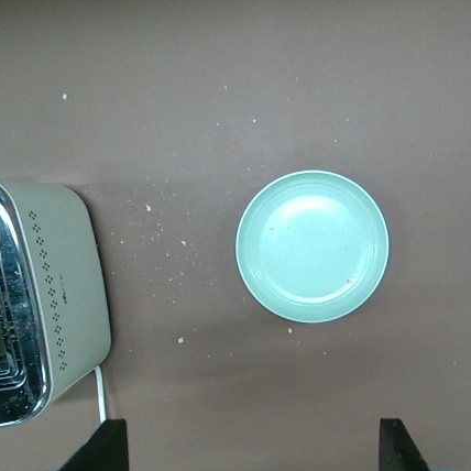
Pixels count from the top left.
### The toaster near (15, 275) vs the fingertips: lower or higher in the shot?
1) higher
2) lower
1

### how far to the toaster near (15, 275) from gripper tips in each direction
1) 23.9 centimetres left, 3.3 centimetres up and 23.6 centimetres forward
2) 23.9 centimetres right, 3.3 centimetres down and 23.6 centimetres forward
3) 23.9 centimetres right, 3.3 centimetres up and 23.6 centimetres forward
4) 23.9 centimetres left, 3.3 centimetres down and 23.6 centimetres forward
1

